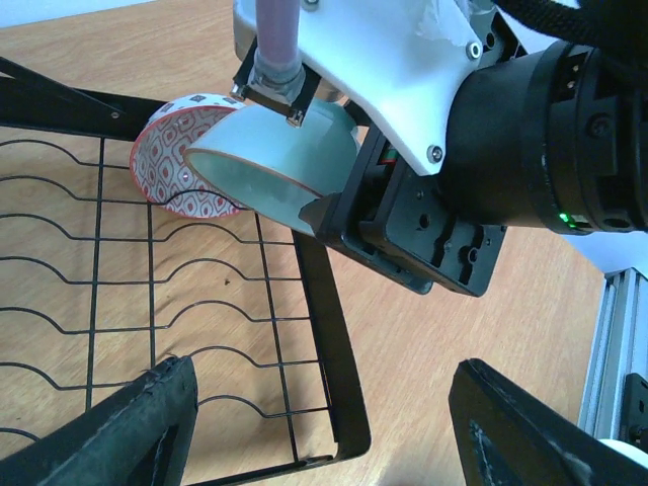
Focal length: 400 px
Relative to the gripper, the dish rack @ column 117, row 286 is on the left.
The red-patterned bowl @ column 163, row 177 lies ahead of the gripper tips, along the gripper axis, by 25.5 centimetres.
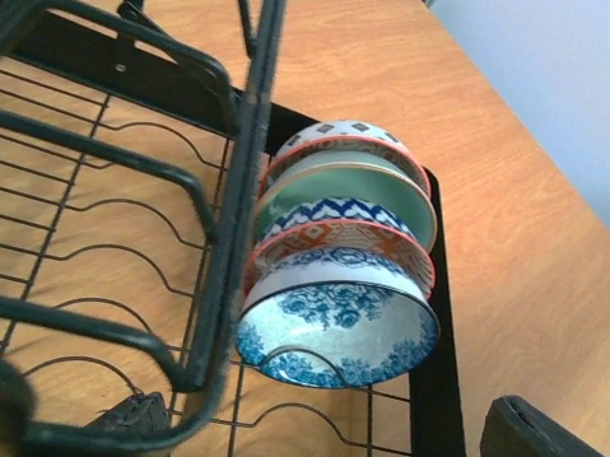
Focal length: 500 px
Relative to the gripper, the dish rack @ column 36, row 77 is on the left.
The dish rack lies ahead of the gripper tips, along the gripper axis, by 28.4 centimetres.
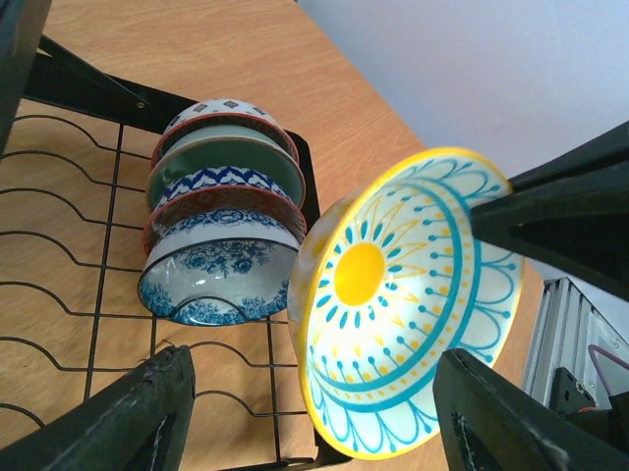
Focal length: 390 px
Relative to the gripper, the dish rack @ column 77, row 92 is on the left.
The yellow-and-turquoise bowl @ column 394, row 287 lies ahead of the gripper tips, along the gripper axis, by 9.4 centimetres.
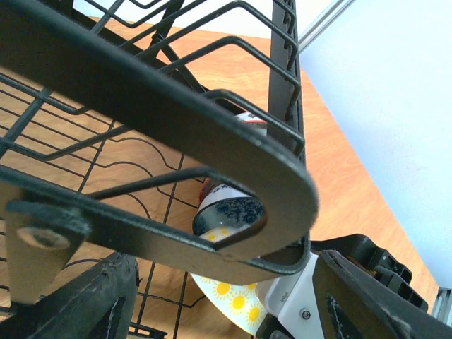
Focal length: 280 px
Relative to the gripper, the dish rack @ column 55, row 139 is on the left.
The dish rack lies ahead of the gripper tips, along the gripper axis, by 18.6 centimetres.
